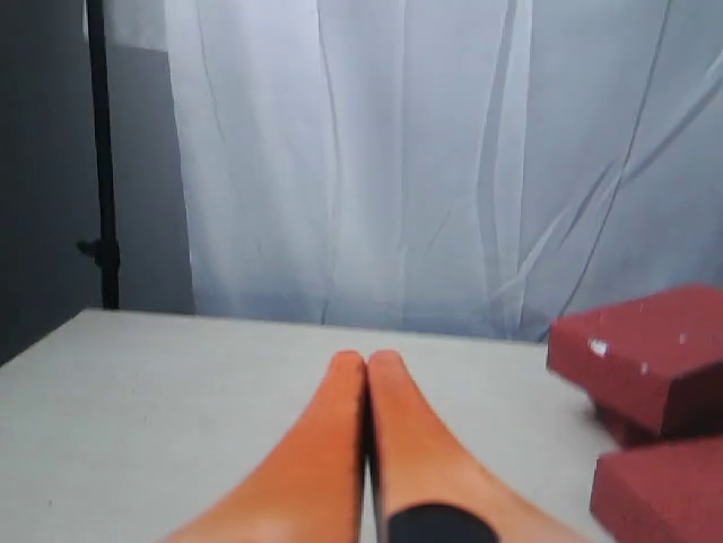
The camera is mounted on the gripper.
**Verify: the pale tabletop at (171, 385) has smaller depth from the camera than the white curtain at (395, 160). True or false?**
true

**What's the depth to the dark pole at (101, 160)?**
69.9 centimeters

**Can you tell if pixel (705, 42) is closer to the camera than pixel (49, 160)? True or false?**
true

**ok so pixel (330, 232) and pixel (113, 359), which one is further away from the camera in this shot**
pixel (330, 232)

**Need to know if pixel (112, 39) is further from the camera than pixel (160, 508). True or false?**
true

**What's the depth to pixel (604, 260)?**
68.7 centimeters

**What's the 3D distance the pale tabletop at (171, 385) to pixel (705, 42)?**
65.3 centimeters

